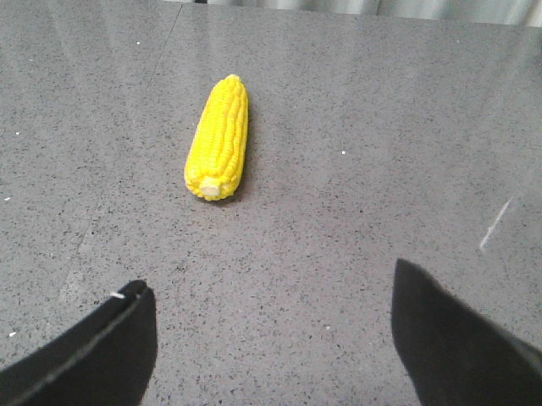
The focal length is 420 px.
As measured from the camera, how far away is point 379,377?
0.927 ft

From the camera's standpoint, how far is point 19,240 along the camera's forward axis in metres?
0.341

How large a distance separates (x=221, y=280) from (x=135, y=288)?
22.5 centimetres

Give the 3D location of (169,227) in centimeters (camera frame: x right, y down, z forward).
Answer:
(-8.5, 3.0, 35.9)

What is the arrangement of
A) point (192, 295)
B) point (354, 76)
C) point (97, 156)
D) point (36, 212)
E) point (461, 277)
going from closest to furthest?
point (192, 295) → point (461, 277) → point (36, 212) → point (97, 156) → point (354, 76)

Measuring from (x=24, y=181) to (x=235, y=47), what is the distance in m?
0.320

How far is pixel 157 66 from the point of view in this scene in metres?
0.531

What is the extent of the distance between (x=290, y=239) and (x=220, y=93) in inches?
6.82

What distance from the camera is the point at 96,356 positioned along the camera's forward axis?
3.21 inches

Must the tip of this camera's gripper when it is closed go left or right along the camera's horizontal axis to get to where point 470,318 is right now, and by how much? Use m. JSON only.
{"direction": "right", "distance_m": 0.038}

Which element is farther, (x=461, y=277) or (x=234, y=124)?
(x=234, y=124)

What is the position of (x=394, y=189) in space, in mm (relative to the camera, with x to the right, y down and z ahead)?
(121, -3, 403)

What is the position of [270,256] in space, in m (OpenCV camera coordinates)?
(0.002, 0.053, 0.344)

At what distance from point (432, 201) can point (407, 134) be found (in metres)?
0.099

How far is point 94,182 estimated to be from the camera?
0.390 m

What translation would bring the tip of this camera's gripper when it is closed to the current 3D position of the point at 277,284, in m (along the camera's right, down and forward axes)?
(0.004, 0.040, 0.210)

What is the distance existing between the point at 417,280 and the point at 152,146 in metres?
0.365

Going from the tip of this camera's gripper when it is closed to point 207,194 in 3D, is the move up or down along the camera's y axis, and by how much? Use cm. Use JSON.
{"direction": "up", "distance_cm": 3.0}

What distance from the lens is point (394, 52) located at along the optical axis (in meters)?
0.586

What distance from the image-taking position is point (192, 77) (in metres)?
0.519

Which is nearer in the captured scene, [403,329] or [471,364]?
[471,364]

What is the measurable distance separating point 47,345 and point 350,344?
0.821ft

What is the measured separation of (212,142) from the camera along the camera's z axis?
0.369 meters

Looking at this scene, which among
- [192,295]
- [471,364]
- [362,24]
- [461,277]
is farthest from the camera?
[362,24]

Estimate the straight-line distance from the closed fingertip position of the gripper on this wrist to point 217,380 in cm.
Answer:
18.7

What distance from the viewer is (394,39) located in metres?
0.613

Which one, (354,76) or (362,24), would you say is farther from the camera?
(362,24)
